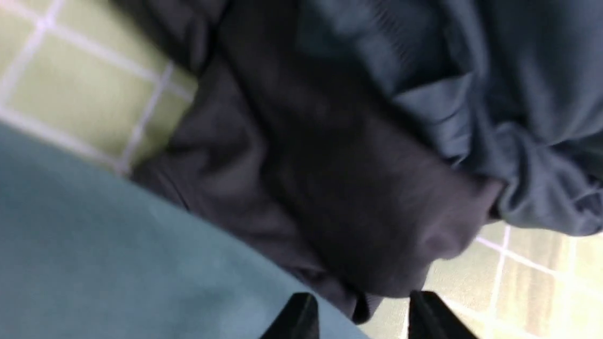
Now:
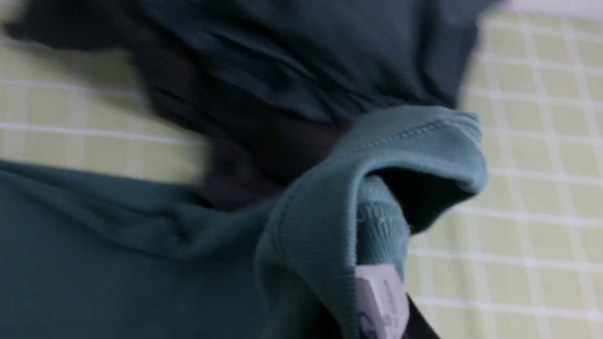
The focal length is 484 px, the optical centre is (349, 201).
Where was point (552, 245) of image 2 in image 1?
out of view
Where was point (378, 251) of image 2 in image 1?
moved
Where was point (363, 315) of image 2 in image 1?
moved
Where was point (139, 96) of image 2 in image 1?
out of view
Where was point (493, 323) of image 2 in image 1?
out of view
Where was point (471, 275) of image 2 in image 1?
out of view
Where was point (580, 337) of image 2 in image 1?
out of view
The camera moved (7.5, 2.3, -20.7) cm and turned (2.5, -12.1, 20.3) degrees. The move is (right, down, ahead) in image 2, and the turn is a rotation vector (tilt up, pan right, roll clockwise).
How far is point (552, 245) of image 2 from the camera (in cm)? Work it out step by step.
Match in image 1: out of view, so can't triangulate
Depth ≈ 43.2 cm
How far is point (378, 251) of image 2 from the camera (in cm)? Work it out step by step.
Match in image 1: it moved, so can't triangulate
Depth ≈ 9.3 cm
